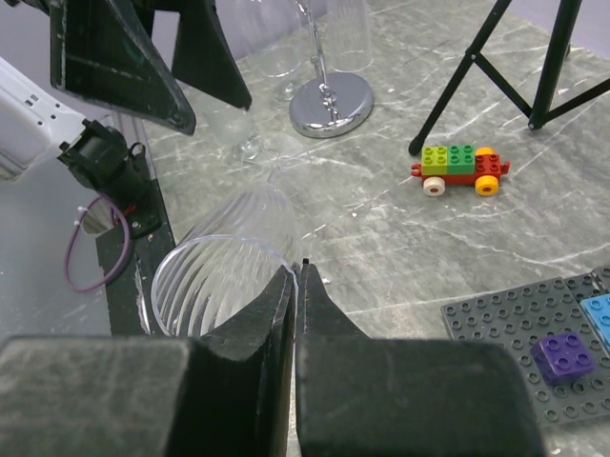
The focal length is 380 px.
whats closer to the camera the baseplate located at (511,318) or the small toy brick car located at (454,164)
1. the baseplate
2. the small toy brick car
1.

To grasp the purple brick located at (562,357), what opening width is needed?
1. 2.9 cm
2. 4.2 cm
2.

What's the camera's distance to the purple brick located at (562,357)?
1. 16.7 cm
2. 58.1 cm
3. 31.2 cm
3.

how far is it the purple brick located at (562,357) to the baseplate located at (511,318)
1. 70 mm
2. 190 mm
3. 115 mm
1.

